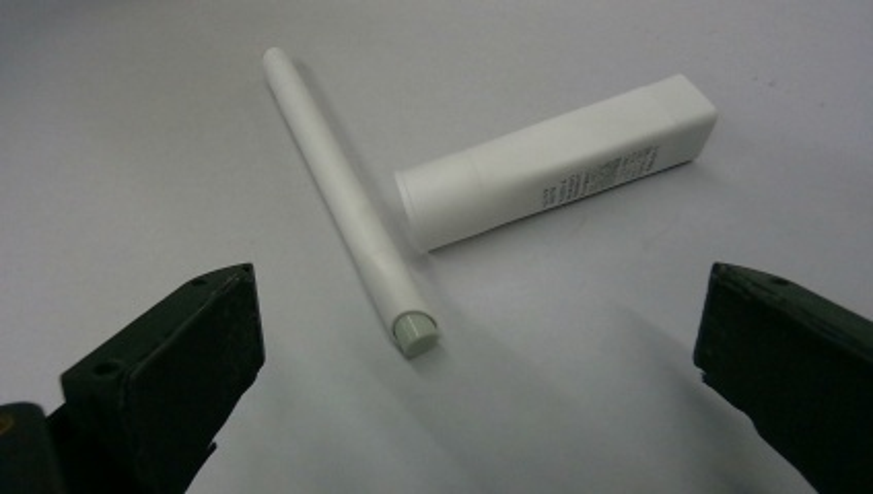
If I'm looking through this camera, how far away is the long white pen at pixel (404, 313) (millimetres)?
115
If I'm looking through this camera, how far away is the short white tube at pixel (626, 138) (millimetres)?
120
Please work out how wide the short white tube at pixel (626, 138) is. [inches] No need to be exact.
1
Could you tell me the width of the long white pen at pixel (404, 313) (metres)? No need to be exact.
0.01
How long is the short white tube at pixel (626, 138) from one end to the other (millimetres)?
87
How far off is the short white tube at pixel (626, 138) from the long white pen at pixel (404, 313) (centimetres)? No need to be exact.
8
